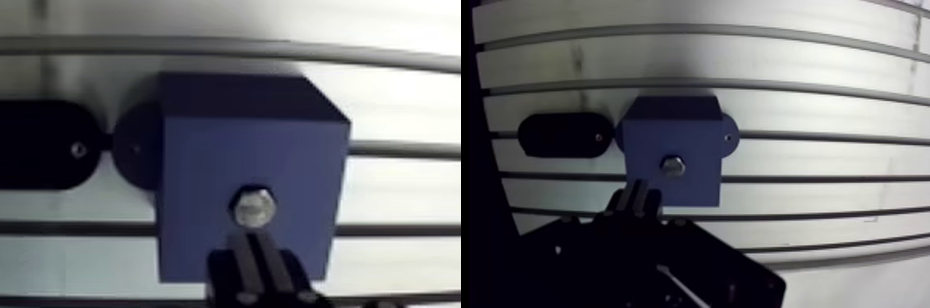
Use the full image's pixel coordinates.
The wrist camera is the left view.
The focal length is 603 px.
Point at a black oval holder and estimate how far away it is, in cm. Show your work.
Pixel: (2, 144)
Opposite edges: (4, 100), (4, 189)
Size in pixels = 189 - 100 = 89 px
Real size ≈ 4.5 cm
Distance from the camera = focal length × real size / size in pixels = 603 × 4.5 / 89 = 30.5 cm
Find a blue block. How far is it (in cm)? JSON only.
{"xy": [247, 189], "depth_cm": 23.6}
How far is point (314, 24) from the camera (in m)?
0.276
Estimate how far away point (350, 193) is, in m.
0.317
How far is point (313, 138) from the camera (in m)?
0.228
